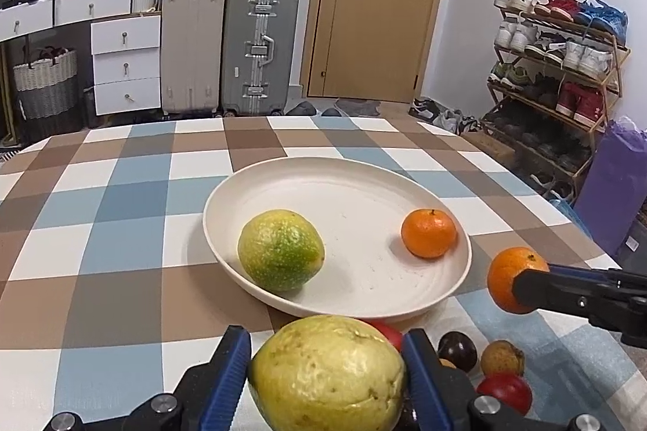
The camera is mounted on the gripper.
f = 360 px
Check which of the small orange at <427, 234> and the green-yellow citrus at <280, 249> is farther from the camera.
the small orange
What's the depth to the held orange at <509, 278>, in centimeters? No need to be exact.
21 centimeters
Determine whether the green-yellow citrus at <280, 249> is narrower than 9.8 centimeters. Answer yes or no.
yes
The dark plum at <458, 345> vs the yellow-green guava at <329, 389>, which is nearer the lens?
the yellow-green guava
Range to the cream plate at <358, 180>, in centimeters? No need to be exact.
41 centimeters
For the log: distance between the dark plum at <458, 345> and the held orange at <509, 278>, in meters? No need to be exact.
0.06 meters
